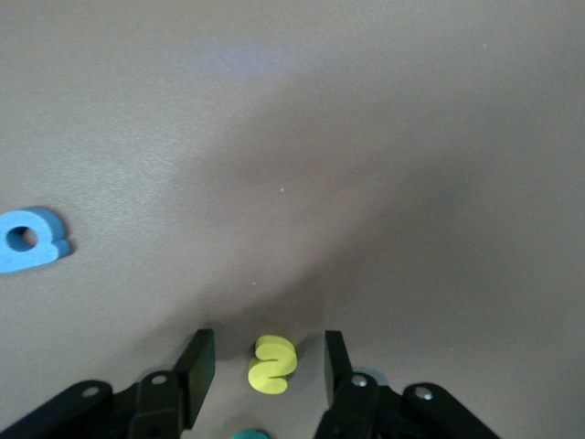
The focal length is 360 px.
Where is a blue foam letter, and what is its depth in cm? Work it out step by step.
Location: (19, 255)
Opposite edges: (24, 209), (36, 265)
Size in the image = √((36 - 24)² + (265 - 209)²) = 57 px
Physical size ≈ 2.3 cm
Distance = focal length × physical size / size in the image = 360 × 2.3 / 57 = 14.5 cm
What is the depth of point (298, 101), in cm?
15.0
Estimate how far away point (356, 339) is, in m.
0.170
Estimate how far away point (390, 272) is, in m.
0.166
